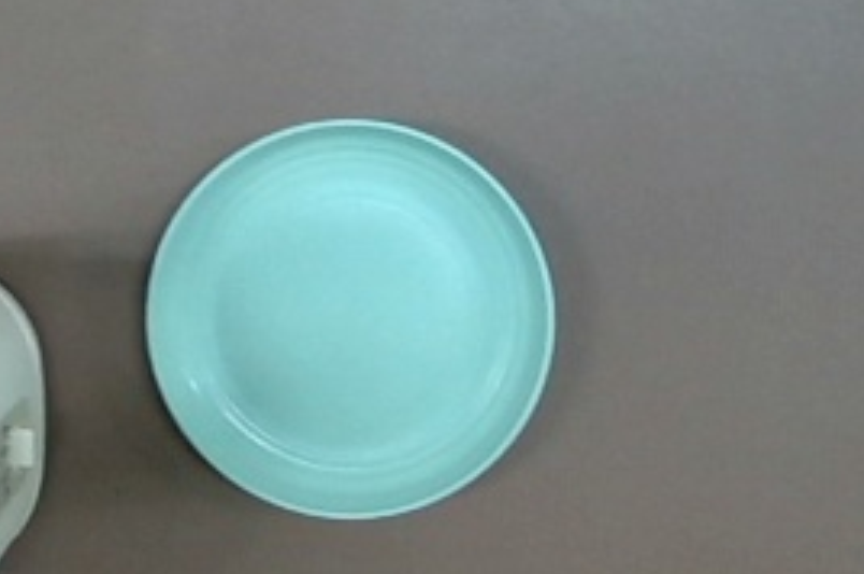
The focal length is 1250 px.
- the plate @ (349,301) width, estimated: 199 mm
